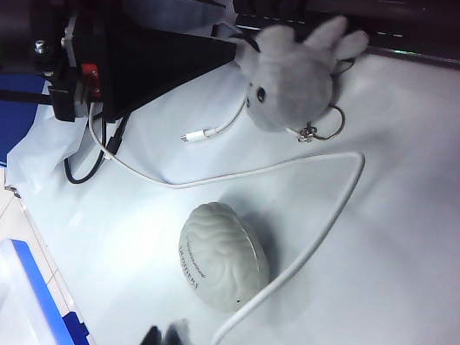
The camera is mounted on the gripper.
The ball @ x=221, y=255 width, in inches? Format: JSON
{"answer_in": 2.6}
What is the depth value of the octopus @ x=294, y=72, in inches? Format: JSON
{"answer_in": 9.6}
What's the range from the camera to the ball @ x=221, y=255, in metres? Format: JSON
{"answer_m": 0.241}
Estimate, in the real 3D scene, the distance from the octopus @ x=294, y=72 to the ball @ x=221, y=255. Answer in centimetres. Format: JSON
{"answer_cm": 12.1}
